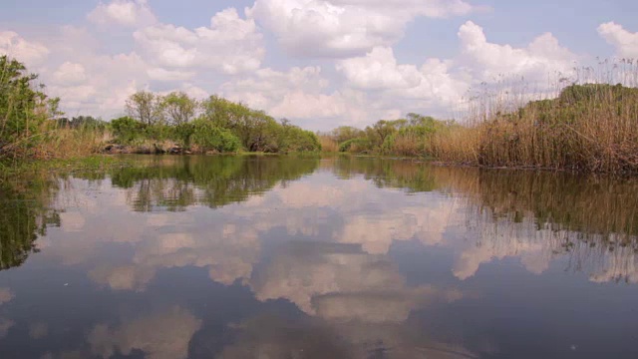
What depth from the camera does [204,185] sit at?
10.6 m

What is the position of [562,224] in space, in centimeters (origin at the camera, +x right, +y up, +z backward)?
(323, -60, -607)

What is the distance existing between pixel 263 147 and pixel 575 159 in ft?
110

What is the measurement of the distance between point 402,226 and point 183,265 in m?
2.96

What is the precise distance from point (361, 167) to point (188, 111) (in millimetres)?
24126

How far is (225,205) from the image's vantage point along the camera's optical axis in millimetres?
7453

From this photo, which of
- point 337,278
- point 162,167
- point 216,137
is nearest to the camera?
point 337,278

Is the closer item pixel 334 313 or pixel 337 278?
pixel 334 313

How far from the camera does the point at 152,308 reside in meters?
3.09

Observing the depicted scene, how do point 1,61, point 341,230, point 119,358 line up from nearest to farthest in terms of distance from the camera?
point 119,358
point 341,230
point 1,61

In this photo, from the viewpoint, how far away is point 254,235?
5270 millimetres

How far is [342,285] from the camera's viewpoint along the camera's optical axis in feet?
11.9

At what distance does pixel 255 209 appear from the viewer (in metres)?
7.12

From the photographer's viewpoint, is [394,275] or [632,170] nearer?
[394,275]

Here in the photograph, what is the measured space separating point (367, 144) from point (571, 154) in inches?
1518

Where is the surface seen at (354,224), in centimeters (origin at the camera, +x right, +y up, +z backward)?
(47, -60, -611)

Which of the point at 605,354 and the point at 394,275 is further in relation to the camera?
the point at 394,275

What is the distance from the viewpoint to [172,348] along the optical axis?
2562mm

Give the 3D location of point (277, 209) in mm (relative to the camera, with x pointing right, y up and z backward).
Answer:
(-653, -480, -7230)

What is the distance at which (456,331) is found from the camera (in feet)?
9.14

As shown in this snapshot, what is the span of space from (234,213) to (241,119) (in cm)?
3820

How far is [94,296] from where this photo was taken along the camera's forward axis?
3.30 m

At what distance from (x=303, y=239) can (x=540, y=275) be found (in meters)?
2.44
